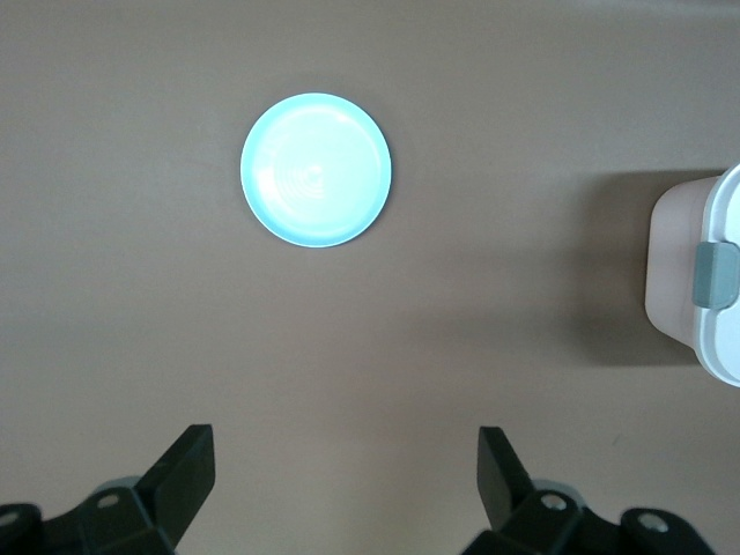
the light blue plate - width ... 7 inches
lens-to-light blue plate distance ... 22 inches
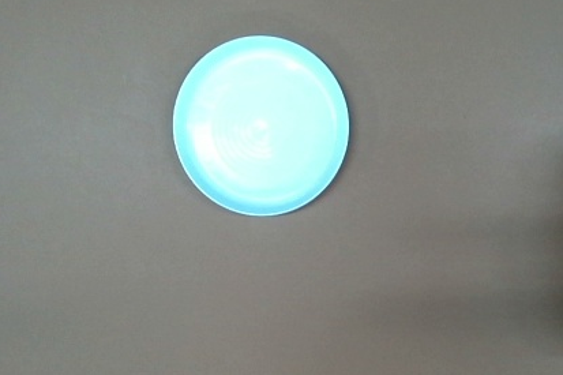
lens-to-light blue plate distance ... 22 inches
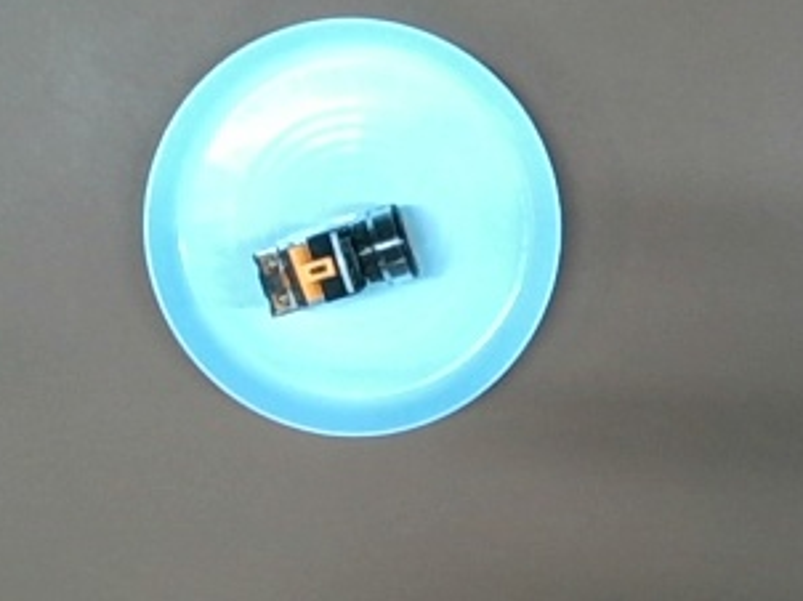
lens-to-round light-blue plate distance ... 18 inches
